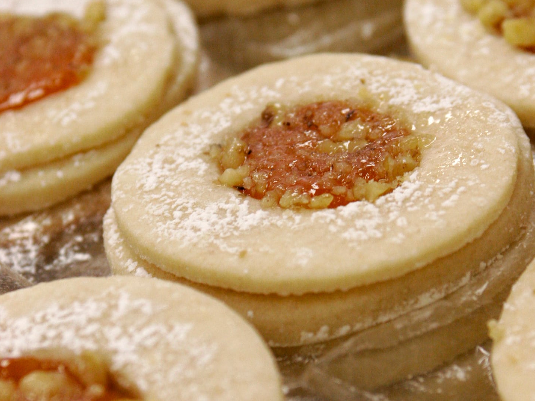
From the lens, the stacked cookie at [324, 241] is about 5.2 inches away.
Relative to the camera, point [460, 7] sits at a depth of 7.0 inches.
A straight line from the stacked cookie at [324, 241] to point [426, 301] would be 0.7 inches long.
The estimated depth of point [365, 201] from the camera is 5.4 inches.
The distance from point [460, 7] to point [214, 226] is 2.8 inches.
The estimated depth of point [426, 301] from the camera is 5.3 inches.
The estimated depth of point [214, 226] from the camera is 5.4 inches.
